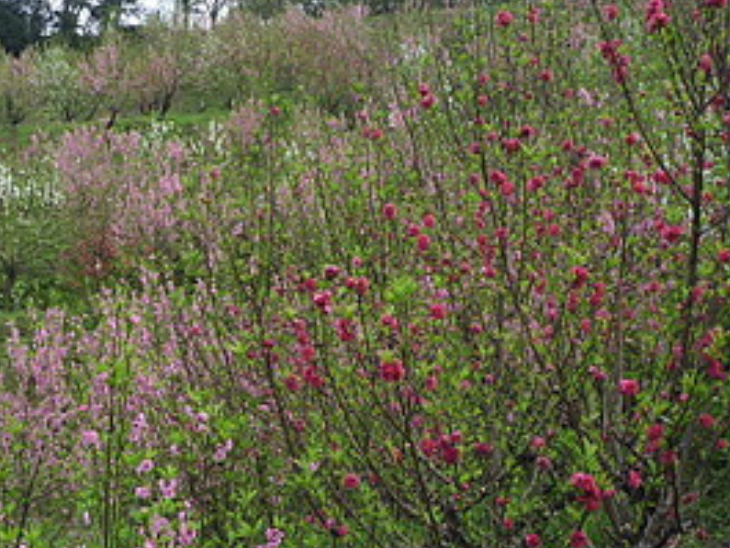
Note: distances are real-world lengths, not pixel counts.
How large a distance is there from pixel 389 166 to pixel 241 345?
70.9 inches

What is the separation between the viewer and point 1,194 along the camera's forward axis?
1456 cm

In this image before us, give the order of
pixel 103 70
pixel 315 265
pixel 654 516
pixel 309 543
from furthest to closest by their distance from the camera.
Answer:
pixel 103 70, pixel 315 265, pixel 309 543, pixel 654 516

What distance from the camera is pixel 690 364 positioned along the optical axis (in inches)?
125

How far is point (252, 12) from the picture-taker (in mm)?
25871

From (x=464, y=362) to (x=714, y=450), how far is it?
0.91 meters

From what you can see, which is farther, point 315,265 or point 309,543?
point 315,265

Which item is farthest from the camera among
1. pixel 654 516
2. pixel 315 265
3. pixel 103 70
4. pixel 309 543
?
pixel 103 70

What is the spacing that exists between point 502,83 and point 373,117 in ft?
2.27

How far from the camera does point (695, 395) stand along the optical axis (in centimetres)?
319

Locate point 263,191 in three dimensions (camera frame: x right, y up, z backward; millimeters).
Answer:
(-612, 495, -5603)

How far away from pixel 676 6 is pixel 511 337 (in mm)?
1223

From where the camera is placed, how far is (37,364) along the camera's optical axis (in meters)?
5.98

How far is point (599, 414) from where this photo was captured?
358 centimetres

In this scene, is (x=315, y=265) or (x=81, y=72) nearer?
(x=315, y=265)

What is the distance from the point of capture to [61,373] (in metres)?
5.82

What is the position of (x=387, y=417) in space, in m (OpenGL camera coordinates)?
(0.06, -0.49, -3.35)

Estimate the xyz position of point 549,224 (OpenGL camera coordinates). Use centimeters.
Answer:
(67, 19, -365)

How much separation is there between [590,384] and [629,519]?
1.62 ft

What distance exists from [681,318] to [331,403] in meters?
1.39

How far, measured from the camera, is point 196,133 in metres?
15.7

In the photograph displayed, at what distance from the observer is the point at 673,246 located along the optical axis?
3239 mm

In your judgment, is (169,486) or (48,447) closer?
(169,486)
